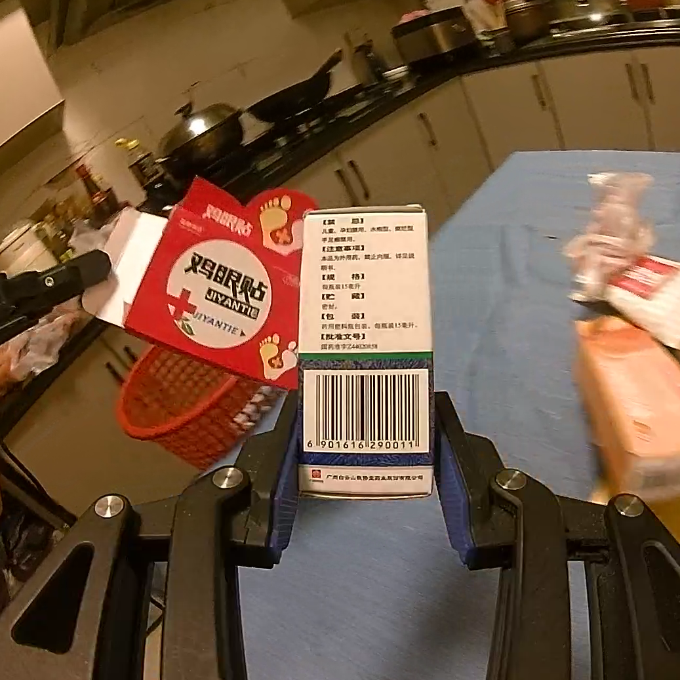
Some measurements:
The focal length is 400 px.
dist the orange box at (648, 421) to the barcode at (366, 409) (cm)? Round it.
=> 11 cm
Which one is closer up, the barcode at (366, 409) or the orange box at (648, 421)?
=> The barcode
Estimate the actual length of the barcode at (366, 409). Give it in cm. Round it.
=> 3 cm
